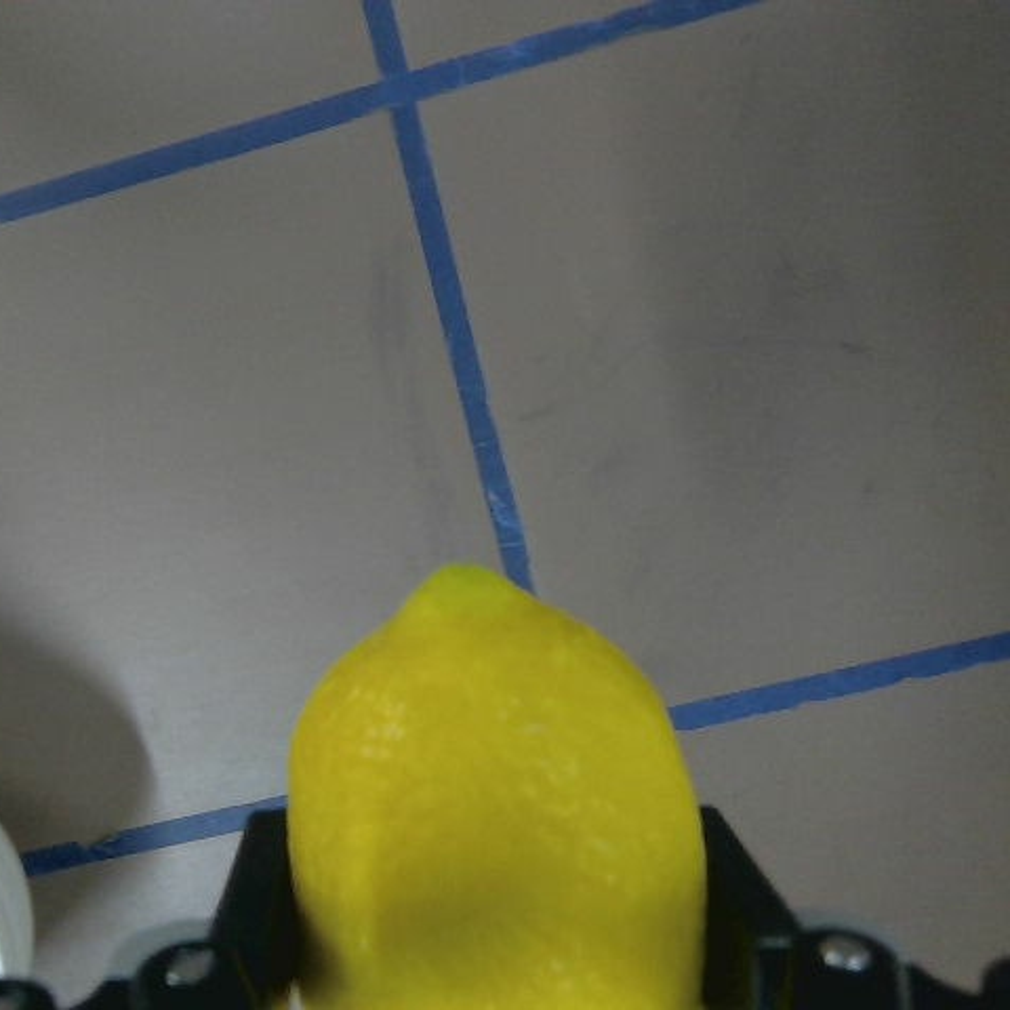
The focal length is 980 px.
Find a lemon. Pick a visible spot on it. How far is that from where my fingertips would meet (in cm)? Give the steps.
Where the fingertips would meet: at (482, 857), depth ~ 16.0 cm
Lemon: at (497, 851), depth ~ 12.1 cm
Ahead = object depth - fingertip depth = 12.1 - 16.0 = -3.9 cm
Right of the fingertips ~ -0.1 cm
Down from the fingertips ~ -1.5 cm
Total distance = sqrt(ahead**2 + right**2 + down**2) = sqrt((-3.9)**2 + (-0.1)**2 + (-1.5)**2) = 4.2 cm
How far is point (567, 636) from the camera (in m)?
0.14
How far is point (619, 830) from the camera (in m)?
0.12
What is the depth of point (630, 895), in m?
0.12
